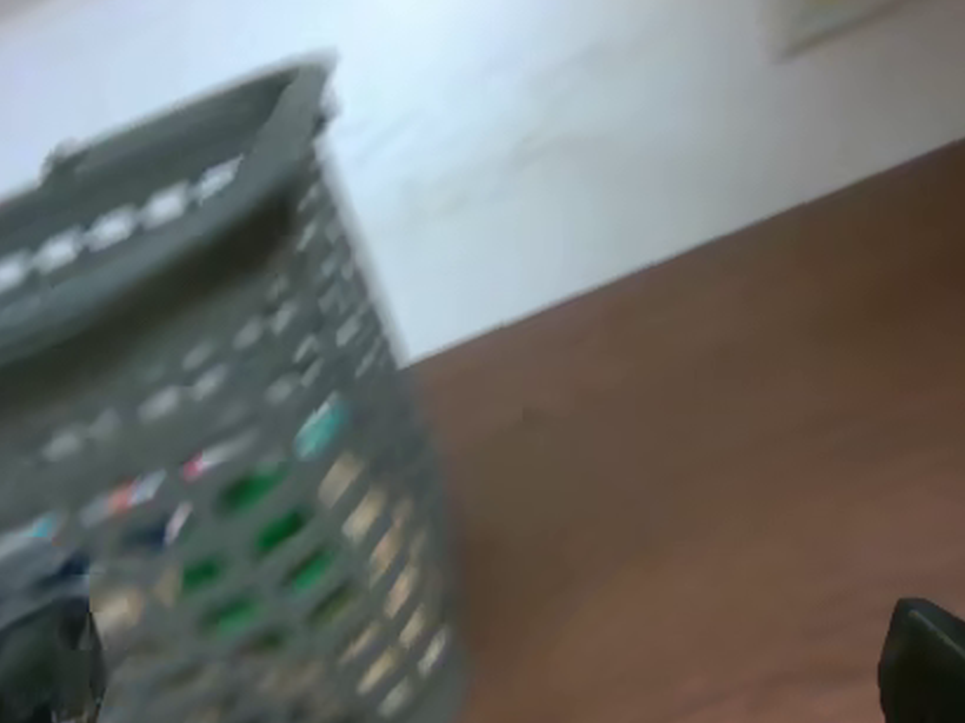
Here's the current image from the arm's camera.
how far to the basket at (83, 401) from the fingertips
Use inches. 6.8 inches
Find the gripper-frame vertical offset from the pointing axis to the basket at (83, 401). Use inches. down by 1.3 inches
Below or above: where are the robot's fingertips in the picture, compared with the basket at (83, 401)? below
